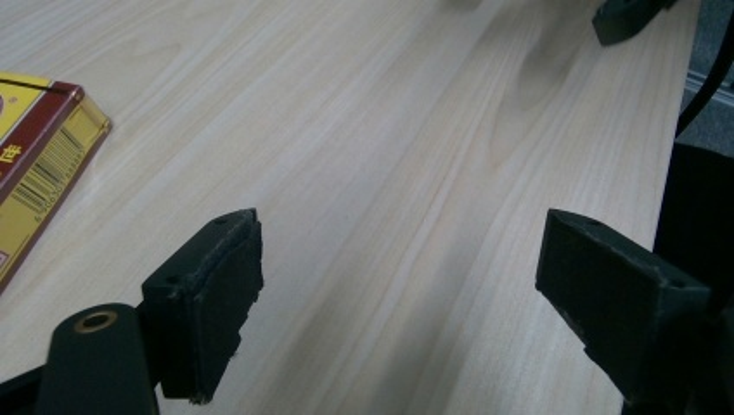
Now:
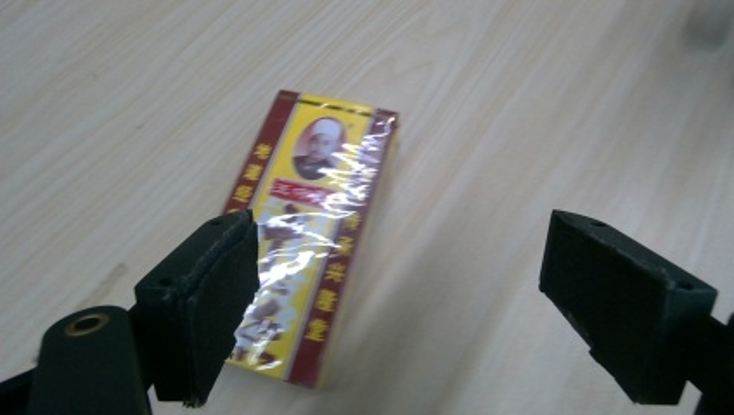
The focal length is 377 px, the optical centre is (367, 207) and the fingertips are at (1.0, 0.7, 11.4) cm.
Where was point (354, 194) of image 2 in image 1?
out of view
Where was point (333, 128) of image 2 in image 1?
out of view
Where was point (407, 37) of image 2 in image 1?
[160, 20]
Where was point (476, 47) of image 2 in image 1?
[234, 29]
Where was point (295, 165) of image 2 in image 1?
out of view
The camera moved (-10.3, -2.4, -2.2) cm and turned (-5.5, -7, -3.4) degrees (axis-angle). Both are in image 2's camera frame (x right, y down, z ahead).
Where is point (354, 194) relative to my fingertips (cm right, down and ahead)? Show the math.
Same point in image 1: out of view, so can't triangulate
Depth by eye ≈ 15.7 cm
Right of the camera = (x − centre x) × depth / focal length = (354 − 367) × 15.7 / 377 = -0.5 cm
Down from the camera = (y − centre y) × depth / focal length = (194 − 207) × 15.7 / 377 = -0.5 cm
From the fingertips = (right, down, depth) − fingertips = (-0.5, -0.5, 15.7) − (1.0, 0.7, 11.4) = (-1.5, -1.2, 4.3) cm
Between the fingers? no
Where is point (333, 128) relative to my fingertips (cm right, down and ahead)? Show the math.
Same point in image 1: out of view, so can't triangulate
Depth by eye ≈ 16.8 cm
Right of the camera = (x − centre x) × depth / focal length = (333 − 367) × 16.8 / 377 = -1.5 cm
Down from the camera = (y − centre y) × depth / focal length = (128 − 207) × 16.8 / 377 = -3.5 cm
From the fingertips = (right, down, depth) − fingertips = (-1.5, -3.5, 16.8) − (1.0, 0.7, 11.4) = (-2.5, -4.2, 5.4) cm
Between the fingers? no
